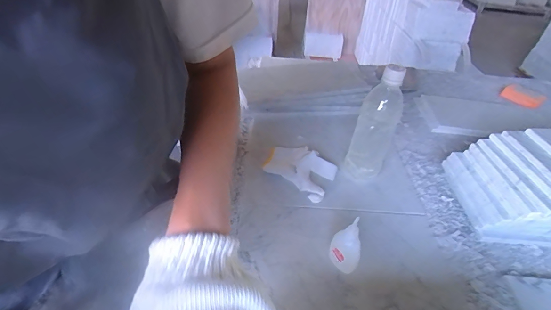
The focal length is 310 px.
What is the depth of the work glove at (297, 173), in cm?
55.5
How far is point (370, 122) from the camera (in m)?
0.490
